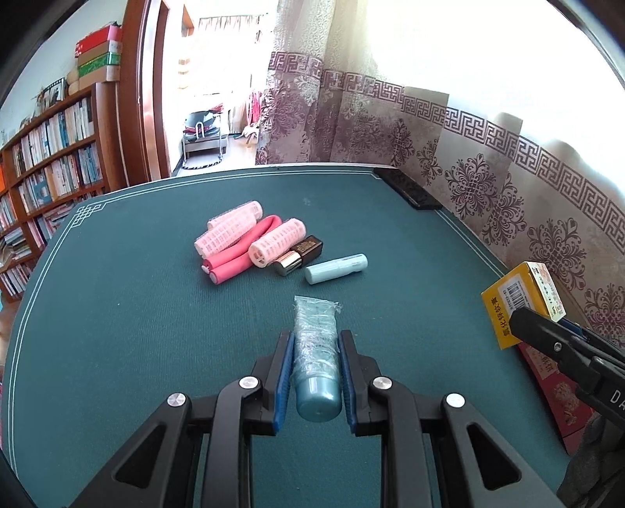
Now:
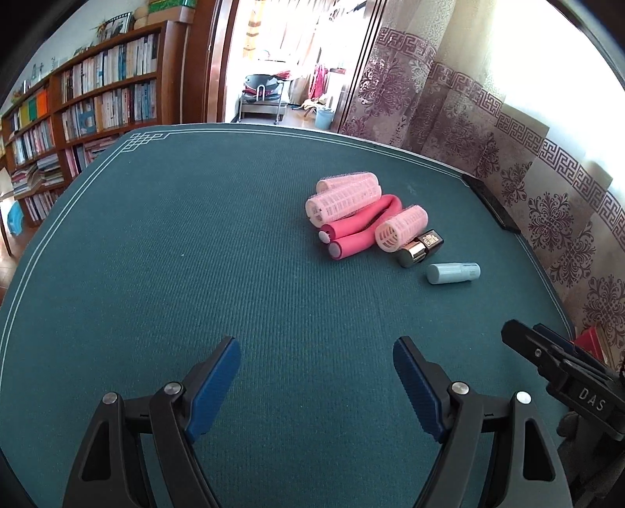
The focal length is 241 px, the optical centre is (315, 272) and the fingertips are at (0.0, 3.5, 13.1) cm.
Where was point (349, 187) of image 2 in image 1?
[225, 223]
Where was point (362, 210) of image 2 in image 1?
[243, 237]
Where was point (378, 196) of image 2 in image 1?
[253, 221]
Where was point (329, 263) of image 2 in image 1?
[216, 288]
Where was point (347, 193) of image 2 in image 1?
[222, 228]
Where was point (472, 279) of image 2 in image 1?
[360, 270]
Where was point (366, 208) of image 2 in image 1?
[247, 234]
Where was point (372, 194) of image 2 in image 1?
[246, 222]
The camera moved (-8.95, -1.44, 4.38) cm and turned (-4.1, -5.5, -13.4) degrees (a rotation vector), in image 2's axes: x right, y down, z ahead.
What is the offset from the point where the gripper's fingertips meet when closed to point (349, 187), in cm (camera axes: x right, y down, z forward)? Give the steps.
Match in image 1: (225, 223)
Lens distortion: too large to triangulate
Depth by eye ~ 20.7 cm
Right of the camera ~ 3.0 cm
Down from the camera ~ -7.7 cm
Offset = (right, down, depth) - fingertips = (3.0, -7.7, 20.7) - (0.0, 3.5, 13.1) = (3.0, -11.2, 7.6) cm
Between the fingers? no
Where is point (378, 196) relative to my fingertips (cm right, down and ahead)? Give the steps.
Match in image 1: (253, 221)
Lens distortion: too large to triangulate
Depth by eye ~ 22.2 cm
Right of the camera ~ 6.1 cm
Down from the camera ~ -7.5 cm
Offset = (right, down, depth) - fingertips = (6.1, -7.5, 22.2) - (0.0, 3.5, 13.1) = (6.1, -11.0, 9.1) cm
Between the fingers? no
